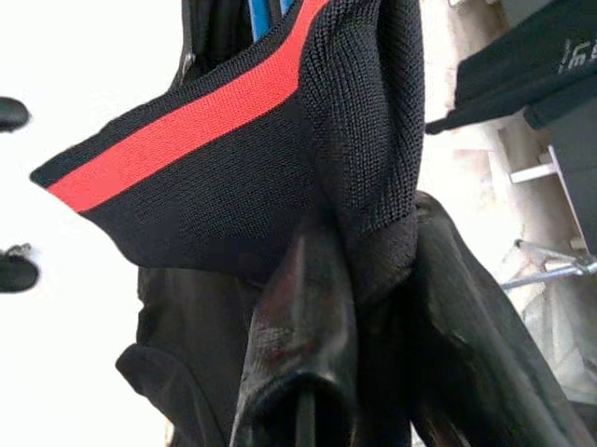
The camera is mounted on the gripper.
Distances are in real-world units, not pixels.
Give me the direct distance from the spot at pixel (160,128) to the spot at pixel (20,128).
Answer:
About 32.9 in.
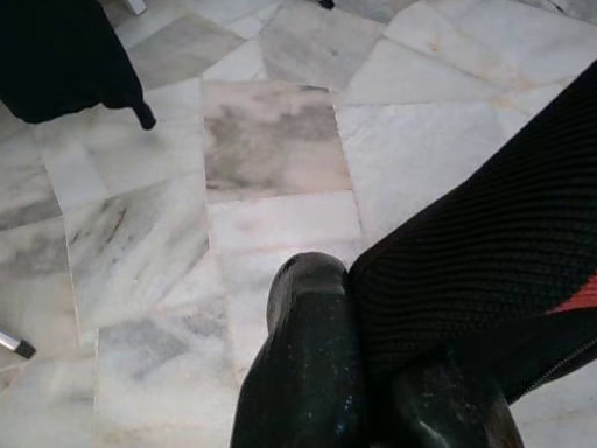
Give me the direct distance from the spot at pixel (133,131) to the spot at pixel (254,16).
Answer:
About 17.2 in.
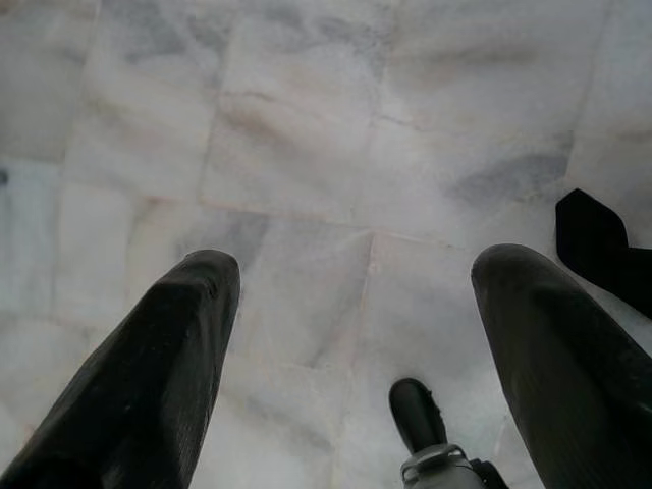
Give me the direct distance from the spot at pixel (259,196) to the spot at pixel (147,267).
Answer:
About 9.4 in.
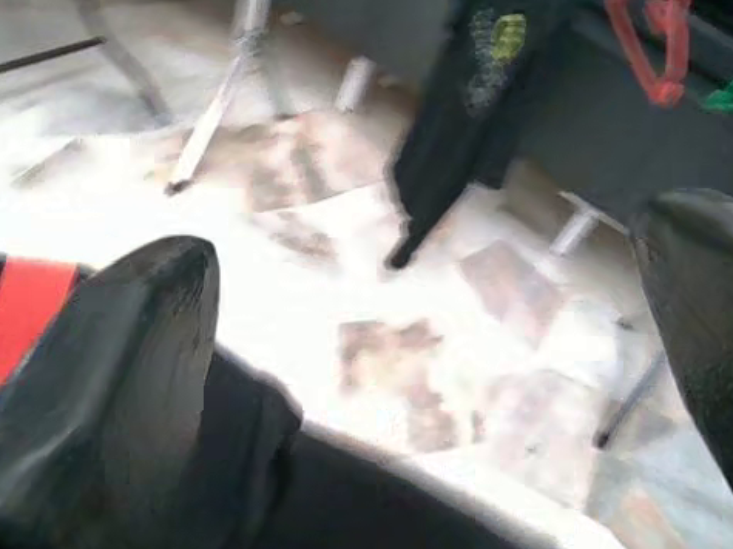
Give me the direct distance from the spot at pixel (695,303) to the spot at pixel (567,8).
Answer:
About 41.2 in.
